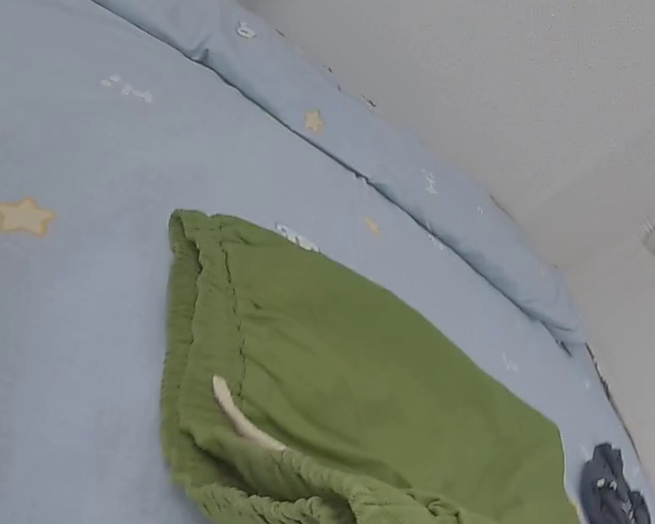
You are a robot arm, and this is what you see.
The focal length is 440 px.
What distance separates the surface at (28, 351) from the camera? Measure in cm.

From the lens, the surface at (28, 351) is about 17.5 centimeters away.

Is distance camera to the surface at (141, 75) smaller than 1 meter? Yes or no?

yes

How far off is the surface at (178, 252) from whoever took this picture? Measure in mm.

The estimated depth of the surface at (178, 252) from the camera is 279 millimeters.

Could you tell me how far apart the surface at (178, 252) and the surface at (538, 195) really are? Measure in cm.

The distance of the surface at (178, 252) from the surface at (538, 195) is about 195.9 centimeters.

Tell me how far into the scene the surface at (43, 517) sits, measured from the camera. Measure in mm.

Looking through the camera, the surface at (43, 517) is about 129 millimeters away.

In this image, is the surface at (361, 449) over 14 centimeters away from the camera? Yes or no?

yes

